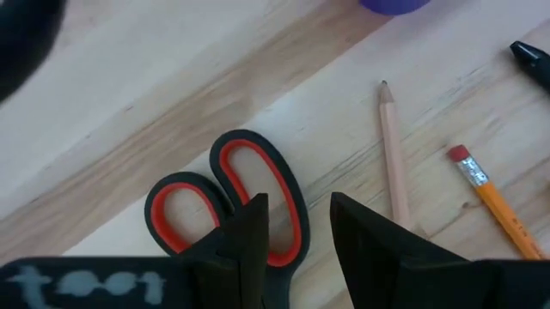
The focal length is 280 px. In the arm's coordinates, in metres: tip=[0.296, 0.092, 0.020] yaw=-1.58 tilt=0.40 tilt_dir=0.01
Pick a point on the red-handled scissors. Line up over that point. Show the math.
Red-handled scissors: pixel (290, 190)
Where the gripper would land: (298, 199)
Offset right in the picture ~ -0.004 m
Offset up in the picture ~ 0.004 m
Picture right, in the arm's axes = (cos(yaw), sin(yaw)) = (cos(-1.58), sin(-1.58)) = (-0.009, -1.000)
Picture up, in the arm's axes = (-sin(yaw), cos(yaw)) = (1.000, -0.009)
Move = offset right * picture right + offset up * picture up = -0.004 * (-0.009, -1.000) + 0.004 * (1.000, -0.009) = (0.004, 0.004) m
New position = tip + move = (0.296, 0.092) + (0.004, 0.004) = (0.300, 0.096) m
Distance to move = sqrt(0.004**2 + 0.004**2) = 0.006 m
Lined up to begin with (within 0.02 m)? 0.006 < 0.02, so yes
